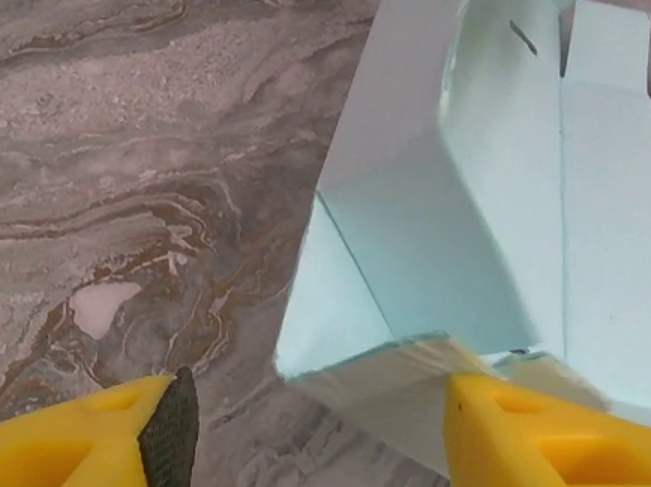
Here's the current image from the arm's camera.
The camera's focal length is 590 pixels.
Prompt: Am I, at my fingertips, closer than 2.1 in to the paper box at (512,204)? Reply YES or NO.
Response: NO

